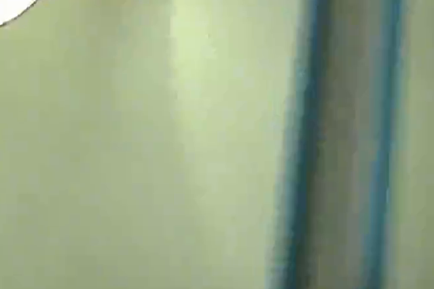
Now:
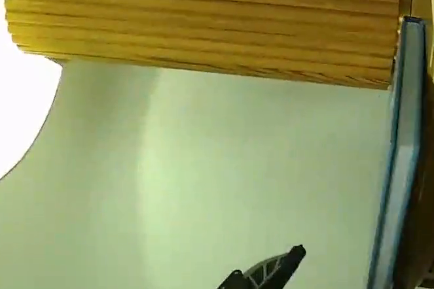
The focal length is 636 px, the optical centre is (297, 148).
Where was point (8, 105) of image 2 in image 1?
out of view
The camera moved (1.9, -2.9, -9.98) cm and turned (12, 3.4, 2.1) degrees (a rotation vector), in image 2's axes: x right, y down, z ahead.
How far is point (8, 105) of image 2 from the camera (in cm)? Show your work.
Same point in image 1: out of view, so can't triangulate
Depth ≈ 89.0 cm
